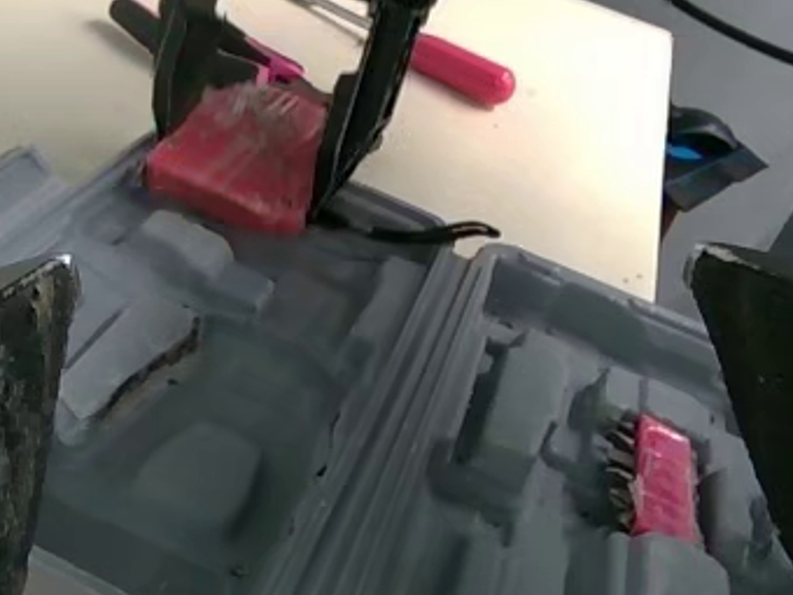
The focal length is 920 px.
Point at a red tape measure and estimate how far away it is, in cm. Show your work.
Pixel: (236, 150)
Opposite edges: (184, 120), (314, 173)
Span in pixels = sqrt((314 - 184)**2 + (173 - 120)**2) = 140 px
True span ~ 4.9 cm
Depth = focal length * true span / span in pixels = 920 * 4.9 / 140 = 32.2 cm
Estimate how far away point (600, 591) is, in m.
0.215
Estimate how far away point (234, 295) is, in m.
0.278
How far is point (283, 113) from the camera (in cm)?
34.5
